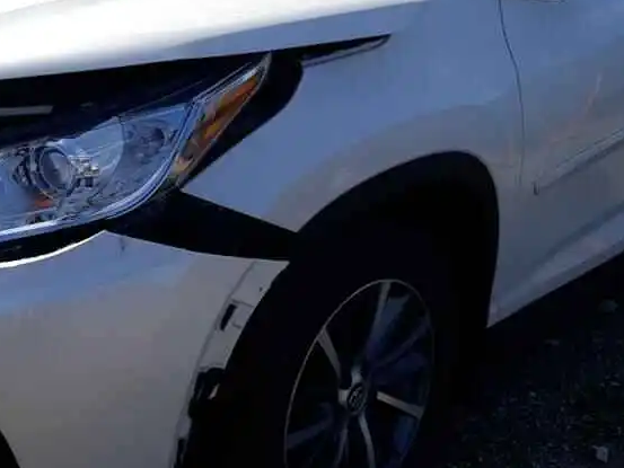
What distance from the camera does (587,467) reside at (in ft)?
11.1

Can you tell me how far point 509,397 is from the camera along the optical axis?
3.73 meters

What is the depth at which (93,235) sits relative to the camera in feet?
6.38

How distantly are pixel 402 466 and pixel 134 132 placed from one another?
46.9 inches

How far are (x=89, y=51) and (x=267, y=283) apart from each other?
529 millimetres

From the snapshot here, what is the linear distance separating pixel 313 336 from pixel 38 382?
0.60 m

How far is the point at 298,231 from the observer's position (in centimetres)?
220

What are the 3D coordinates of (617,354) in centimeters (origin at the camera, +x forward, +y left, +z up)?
(414, -103, -40)

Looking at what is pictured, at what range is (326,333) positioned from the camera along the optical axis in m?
2.43

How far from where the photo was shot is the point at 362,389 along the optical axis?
2.60m

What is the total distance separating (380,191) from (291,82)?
31 centimetres

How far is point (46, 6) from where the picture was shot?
2258 mm

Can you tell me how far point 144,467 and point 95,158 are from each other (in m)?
0.56

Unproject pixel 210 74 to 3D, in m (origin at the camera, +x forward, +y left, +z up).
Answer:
(2.12, 0.18, 0.29)

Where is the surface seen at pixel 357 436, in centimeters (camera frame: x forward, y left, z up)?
(265, -10, -45)

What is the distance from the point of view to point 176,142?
2.04 m

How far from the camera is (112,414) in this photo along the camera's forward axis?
202cm

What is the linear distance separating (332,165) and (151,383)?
1.78 ft
